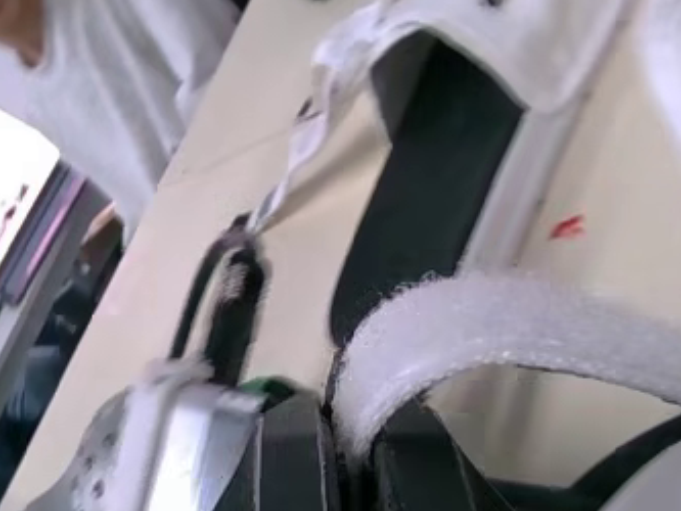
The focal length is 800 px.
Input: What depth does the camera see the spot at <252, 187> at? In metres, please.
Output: 0.569
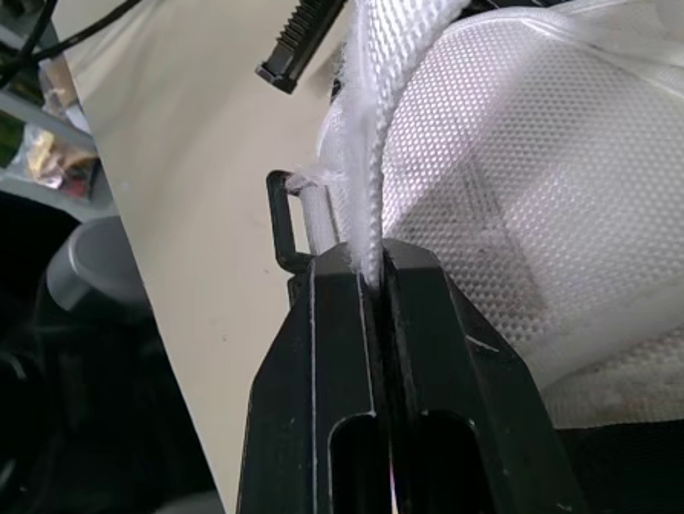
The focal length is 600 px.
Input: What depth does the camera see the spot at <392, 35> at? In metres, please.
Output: 0.068
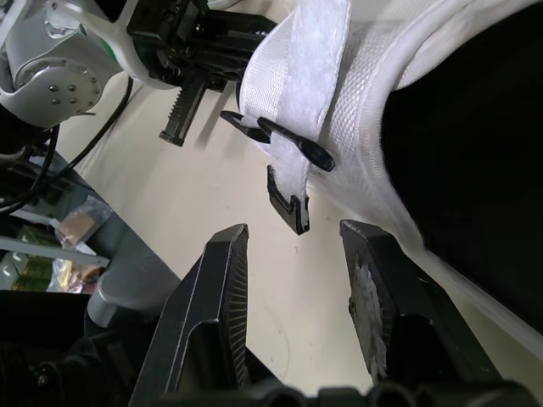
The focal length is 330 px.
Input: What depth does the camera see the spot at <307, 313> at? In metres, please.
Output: 0.151
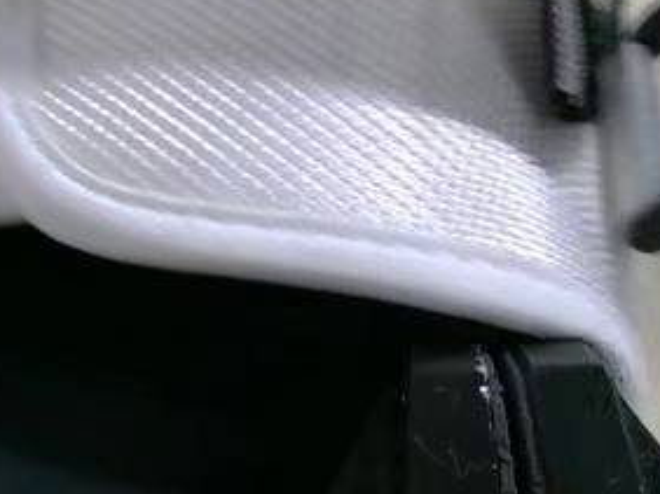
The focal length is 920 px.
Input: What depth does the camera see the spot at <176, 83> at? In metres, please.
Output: 0.094
